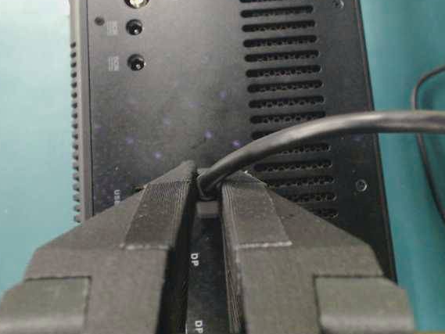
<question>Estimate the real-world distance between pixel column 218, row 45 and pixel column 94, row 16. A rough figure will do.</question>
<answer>Roughly 5 centimeters.</answer>
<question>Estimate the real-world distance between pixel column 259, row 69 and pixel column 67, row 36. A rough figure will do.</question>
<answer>Roughly 24 centimeters.</answer>
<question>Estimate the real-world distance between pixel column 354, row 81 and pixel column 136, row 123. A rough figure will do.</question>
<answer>Roughly 9 centimeters.</answer>
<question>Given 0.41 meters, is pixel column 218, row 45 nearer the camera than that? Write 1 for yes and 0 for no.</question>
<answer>1</answer>
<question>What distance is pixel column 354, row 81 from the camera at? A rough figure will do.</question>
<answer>Maybe 20 centimeters.</answer>
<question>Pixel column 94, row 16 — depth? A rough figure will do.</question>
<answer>It's about 20 centimeters away.</answer>
